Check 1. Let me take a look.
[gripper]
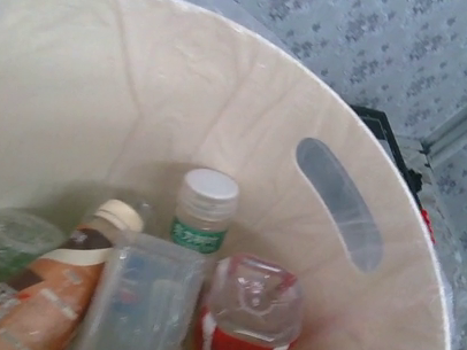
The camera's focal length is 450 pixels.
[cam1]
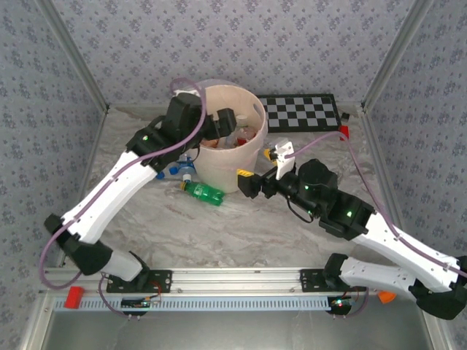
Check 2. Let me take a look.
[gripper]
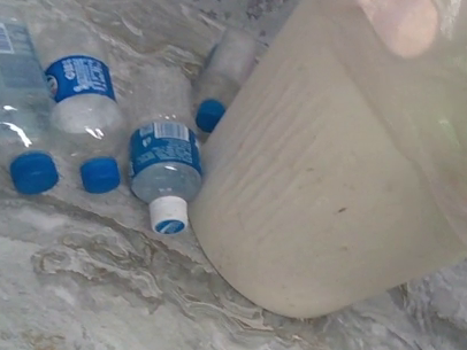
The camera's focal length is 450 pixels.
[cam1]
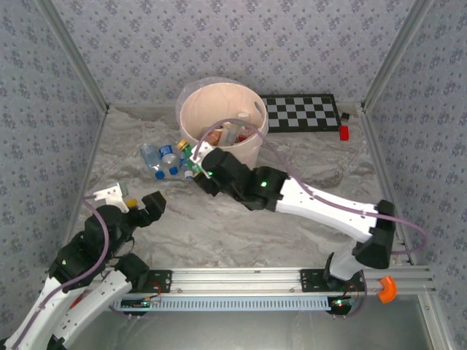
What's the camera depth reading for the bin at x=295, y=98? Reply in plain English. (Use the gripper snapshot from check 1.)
It's about 269 mm away.

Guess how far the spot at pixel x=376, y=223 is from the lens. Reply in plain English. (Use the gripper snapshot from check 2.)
The camera is 278 mm from the spot at pixel x=376, y=223.

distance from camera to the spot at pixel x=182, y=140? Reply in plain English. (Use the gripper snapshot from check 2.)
Close to 389 mm.

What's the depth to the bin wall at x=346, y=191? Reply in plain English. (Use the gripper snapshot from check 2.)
About 277 mm.

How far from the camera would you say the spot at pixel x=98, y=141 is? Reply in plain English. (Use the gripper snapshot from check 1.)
Roughly 311 mm from the viewpoint.

